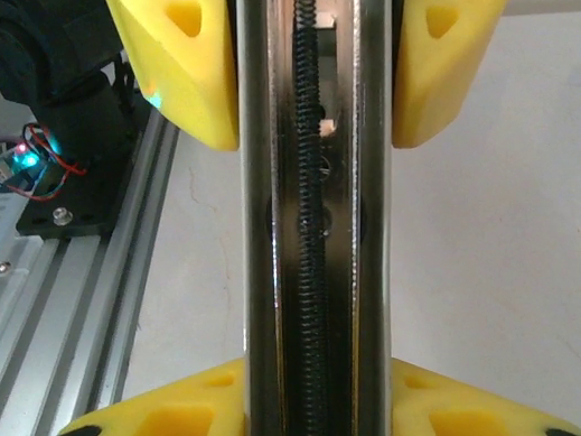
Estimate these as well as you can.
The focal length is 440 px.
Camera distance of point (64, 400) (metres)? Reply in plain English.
Close to 0.241 m.
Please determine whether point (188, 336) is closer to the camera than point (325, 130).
No
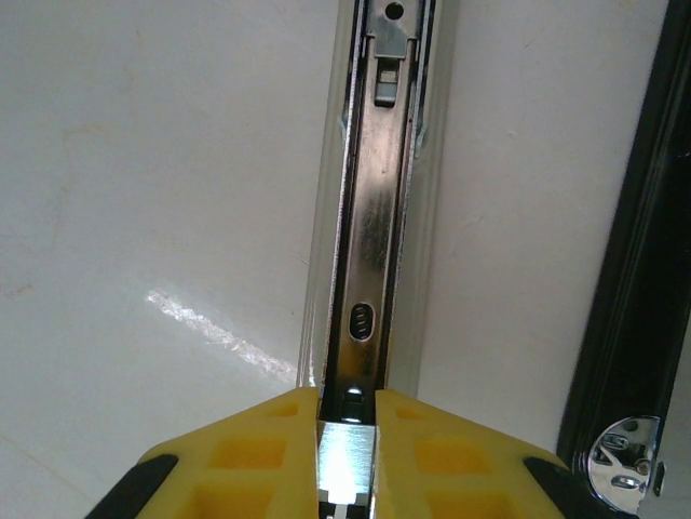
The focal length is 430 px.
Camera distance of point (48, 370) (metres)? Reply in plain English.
Close to 0.145 m.
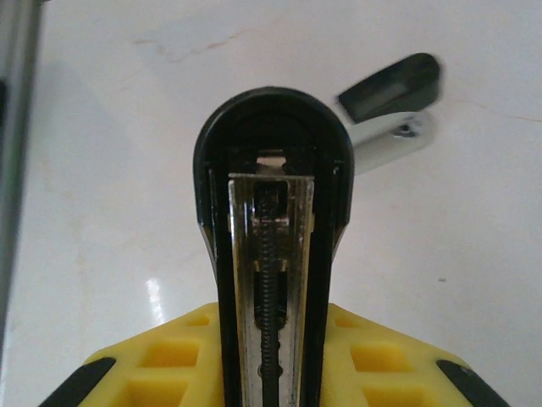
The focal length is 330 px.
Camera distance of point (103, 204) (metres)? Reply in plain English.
Close to 0.265 m.
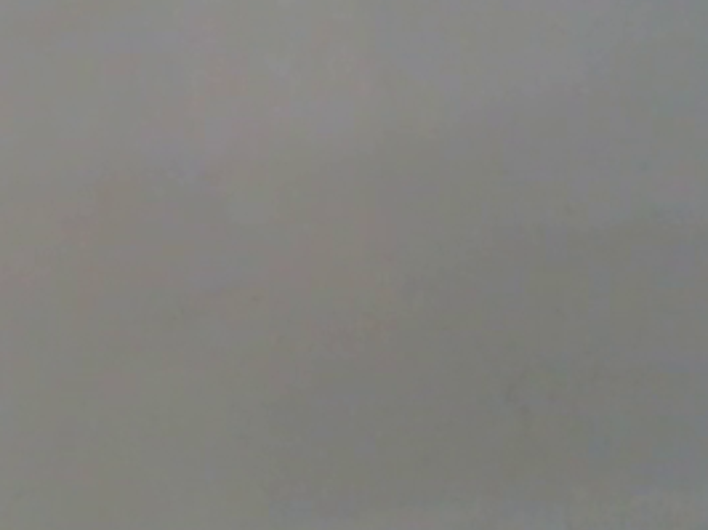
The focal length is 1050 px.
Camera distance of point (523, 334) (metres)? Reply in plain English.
Close to 0.208 m.
